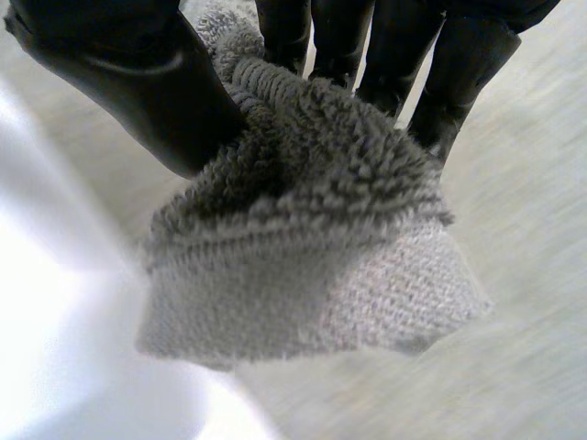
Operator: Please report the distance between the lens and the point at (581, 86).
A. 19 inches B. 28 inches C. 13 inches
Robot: A
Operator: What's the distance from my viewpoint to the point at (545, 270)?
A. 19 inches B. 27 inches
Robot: A
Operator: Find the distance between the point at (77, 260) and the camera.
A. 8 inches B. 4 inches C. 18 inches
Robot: C
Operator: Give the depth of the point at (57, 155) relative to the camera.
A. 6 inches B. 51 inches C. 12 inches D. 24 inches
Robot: D
